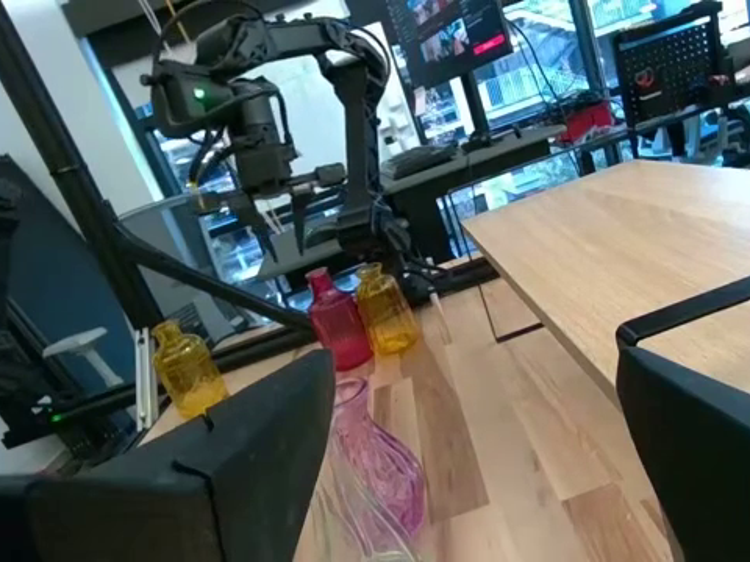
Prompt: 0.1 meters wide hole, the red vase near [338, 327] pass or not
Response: yes

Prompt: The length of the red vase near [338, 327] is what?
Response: 0.133 meters

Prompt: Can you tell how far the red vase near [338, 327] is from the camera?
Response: 0.641 meters

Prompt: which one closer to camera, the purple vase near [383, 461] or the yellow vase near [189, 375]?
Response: the purple vase

